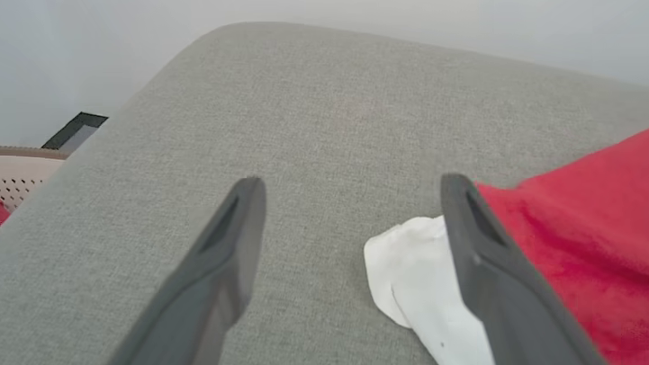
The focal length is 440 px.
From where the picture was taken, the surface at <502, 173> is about 295 millimetres away.
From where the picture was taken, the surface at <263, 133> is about 334 millimetres away.
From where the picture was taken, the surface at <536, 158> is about 303 millimetres away.
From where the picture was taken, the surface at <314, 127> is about 336 millimetres away.
